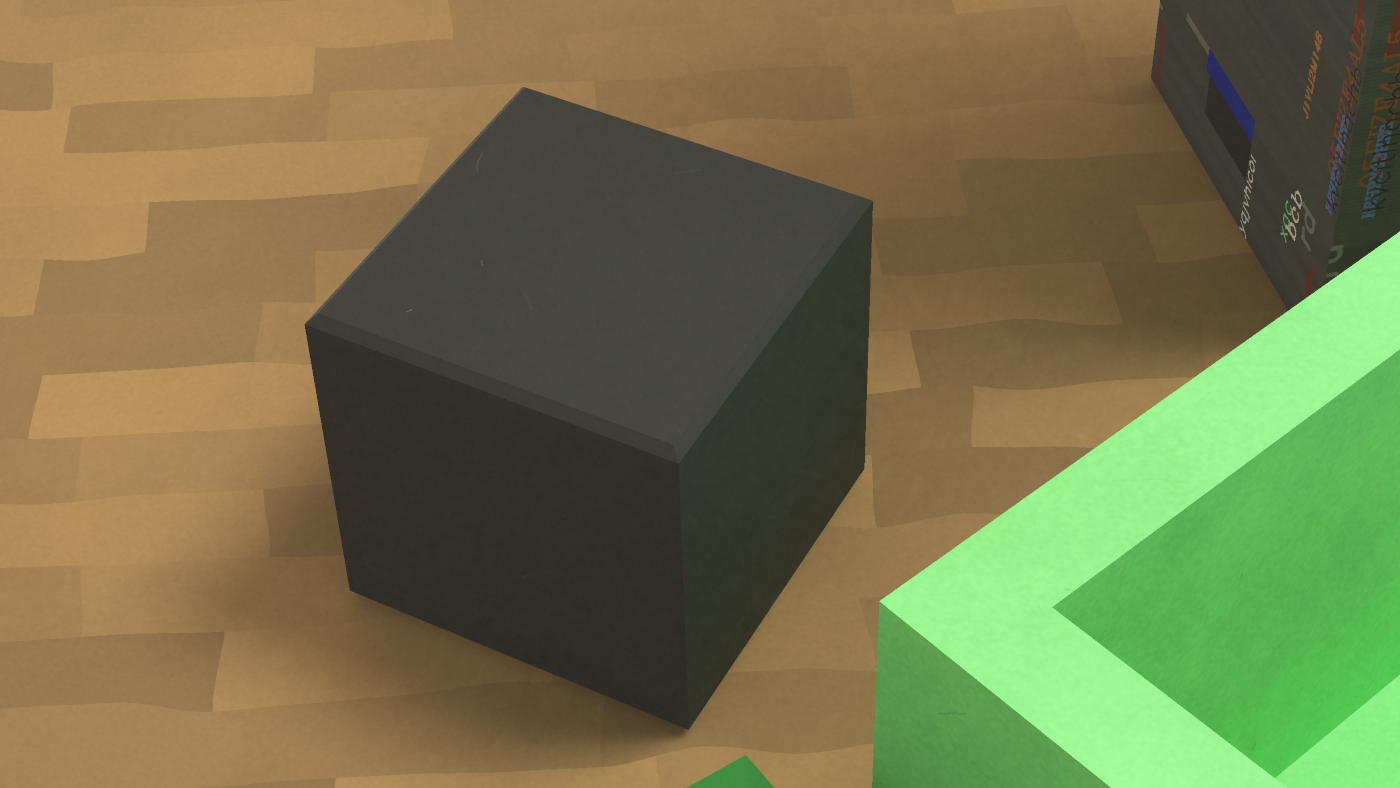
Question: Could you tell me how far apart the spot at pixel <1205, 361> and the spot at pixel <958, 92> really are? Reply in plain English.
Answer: The real-world distance between the spot at pixel <1205, 361> and the spot at pixel <958, 92> is approximately 7.3cm.

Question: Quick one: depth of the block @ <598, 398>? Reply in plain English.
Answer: The depth of the block @ <598, 398> is 32.9cm.

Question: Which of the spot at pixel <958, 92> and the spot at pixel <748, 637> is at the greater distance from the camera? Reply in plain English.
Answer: Comparing the spot at pixel <748, 637> and the spot at pixel <958, 92>, the more distant object is the spot at pixel <958, 92>.

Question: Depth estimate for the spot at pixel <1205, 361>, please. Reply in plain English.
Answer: The z-distance from the camera to the spot at pixel <1205, 361> is 40.8cm.

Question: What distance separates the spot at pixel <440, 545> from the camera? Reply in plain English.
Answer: Seen from the camera, the spot at pixel <440, 545> lies at a depth of 35.9cm.

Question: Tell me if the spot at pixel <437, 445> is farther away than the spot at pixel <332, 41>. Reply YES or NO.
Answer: NO

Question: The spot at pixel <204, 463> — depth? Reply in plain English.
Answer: The depth at the spot at pixel <204, 463> is 39.7cm.

